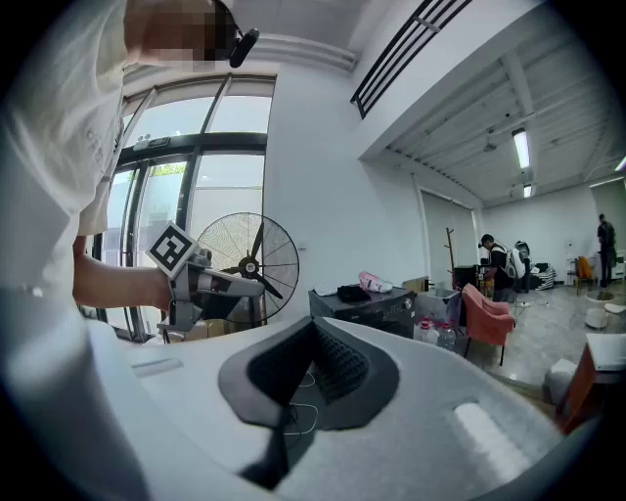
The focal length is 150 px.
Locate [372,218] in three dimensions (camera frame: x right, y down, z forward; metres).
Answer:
(0.648, -0.316, 1.657)

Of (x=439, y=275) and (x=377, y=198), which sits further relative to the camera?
(x=439, y=275)

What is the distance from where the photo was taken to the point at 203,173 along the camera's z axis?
1.38 metres

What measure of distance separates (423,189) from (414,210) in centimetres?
58.4

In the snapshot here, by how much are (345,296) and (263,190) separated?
1170 millimetres

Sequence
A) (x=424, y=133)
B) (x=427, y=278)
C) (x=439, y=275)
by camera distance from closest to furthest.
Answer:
1. (x=424, y=133)
2. (x=427, y=278)
3. (x=439, y=275)

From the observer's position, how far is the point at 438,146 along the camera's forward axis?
1.54m

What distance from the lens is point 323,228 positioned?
1460mm

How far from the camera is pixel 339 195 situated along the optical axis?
1555 millimetres

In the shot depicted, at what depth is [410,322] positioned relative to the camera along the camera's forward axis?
77.9 centimetres

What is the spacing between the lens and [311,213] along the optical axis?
1.44 meters

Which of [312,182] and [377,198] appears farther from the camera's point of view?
[377,198]

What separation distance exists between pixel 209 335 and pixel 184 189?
1501 millimetres

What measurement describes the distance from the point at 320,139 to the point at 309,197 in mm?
796

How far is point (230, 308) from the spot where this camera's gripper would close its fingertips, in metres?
0.18

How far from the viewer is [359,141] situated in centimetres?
162.2

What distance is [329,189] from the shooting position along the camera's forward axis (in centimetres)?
152.3

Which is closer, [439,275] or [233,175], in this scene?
[233,175]

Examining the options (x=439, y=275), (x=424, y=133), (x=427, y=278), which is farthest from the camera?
(x=439, y=275)

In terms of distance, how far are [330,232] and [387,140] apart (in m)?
1.21

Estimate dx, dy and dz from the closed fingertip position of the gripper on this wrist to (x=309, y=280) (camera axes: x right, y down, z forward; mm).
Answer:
(-55, 267, 1260)

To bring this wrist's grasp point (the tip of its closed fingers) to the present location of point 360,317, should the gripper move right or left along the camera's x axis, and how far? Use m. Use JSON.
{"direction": "right", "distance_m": 0.222}

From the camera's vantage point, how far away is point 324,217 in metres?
1.47

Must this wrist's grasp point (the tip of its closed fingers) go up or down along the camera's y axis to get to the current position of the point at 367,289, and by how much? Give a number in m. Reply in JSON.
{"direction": "down", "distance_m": 0.243}

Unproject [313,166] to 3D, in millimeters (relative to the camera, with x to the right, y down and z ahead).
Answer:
(-30, -849, 1492)

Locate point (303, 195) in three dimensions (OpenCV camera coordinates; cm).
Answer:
(-12.4, -50.1, 142.7)

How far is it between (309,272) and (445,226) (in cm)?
295.6
